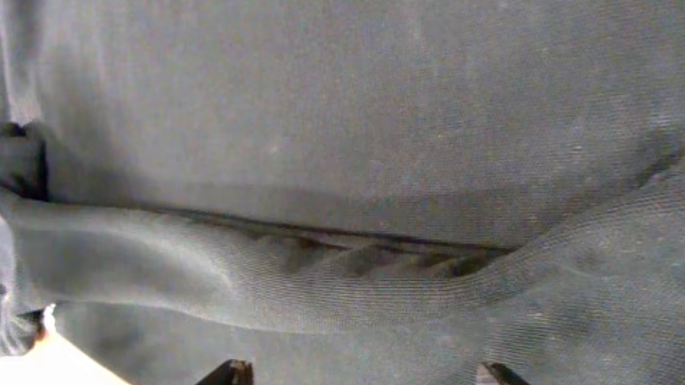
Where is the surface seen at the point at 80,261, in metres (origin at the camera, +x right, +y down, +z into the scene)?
(-0.160, 0.043, 0.290)

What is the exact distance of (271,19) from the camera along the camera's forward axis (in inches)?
6.90

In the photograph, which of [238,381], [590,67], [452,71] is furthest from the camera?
[452,71]

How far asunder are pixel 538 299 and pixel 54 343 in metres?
0.411

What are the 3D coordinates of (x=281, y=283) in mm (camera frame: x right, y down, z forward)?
(-21, 33, 168)

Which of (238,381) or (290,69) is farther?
(290,69)

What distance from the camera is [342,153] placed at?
0.163m

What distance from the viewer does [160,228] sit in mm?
223

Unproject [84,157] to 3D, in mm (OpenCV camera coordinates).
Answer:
(-159, -21, 297)

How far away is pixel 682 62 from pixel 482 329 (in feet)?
0.280

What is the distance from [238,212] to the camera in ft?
0.673

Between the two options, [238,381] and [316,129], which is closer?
[238,381]

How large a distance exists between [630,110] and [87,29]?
0.274 meters

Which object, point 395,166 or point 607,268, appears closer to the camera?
point 607,268

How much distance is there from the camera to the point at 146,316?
0.893 ft

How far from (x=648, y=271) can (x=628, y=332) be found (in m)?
0.017

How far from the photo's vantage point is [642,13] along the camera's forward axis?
101mm

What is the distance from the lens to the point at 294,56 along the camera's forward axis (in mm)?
170

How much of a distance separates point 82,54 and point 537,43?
25.7 cm

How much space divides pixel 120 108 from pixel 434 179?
19.2 centimetres

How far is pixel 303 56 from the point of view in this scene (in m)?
0.168

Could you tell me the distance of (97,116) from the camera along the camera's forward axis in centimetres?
27.7

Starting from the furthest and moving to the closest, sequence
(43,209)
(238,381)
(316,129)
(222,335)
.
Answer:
(43,209) > (222,335) > (316,129) > (238,381)
